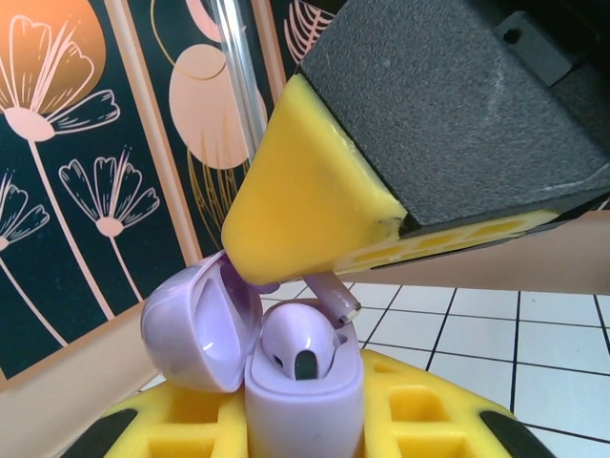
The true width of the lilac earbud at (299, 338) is 1.5 cm.
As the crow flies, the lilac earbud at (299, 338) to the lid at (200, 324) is 1.9 cm.
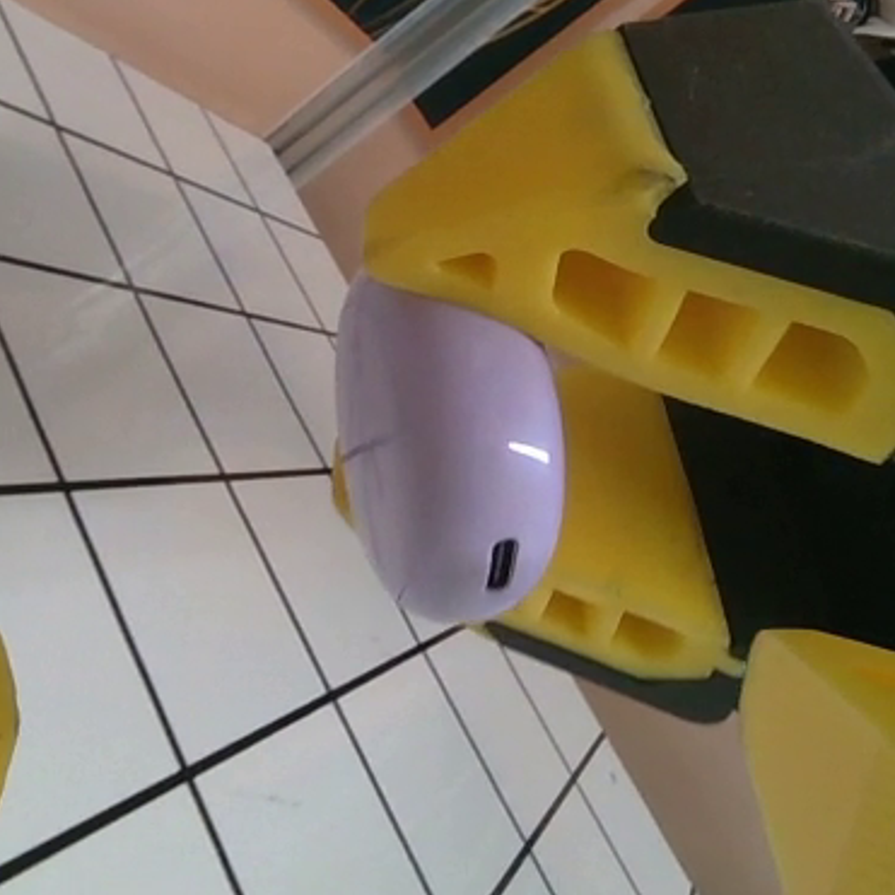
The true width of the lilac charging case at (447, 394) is 2.8 cm.
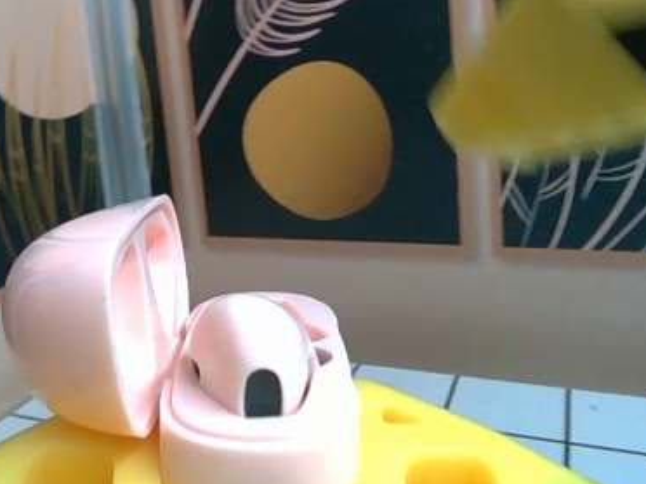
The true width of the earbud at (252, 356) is 1.4 cm.
